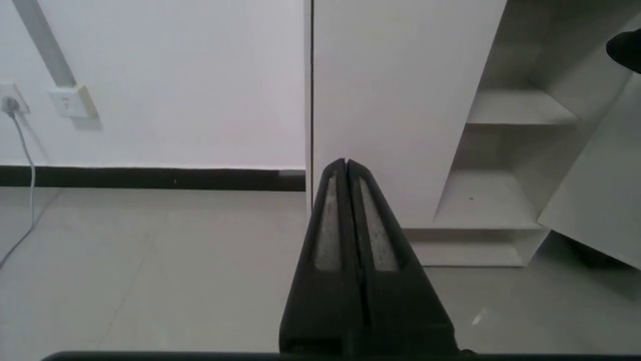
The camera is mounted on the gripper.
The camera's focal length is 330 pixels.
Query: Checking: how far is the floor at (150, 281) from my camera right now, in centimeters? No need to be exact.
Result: Measured from the camera, the floor at (150, 281) is 73 centimeters away.
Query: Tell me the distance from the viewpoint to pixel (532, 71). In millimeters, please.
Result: Along the camera's viewing axis, pixel (532, 71) is 722 millimeters out.
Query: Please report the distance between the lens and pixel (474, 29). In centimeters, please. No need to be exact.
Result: Looking through the camera, pixel (474, 29) is about 44 centimeters away.
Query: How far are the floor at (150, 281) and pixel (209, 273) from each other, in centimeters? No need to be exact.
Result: The Euclidean distance from the floor at (150, 281) to pixel (209, 273) measures 13 centimeters.
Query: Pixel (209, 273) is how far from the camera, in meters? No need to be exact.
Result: The range from the camera to pixel (209, 273) is 0.75 meters.
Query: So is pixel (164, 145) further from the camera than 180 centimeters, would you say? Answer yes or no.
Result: No.
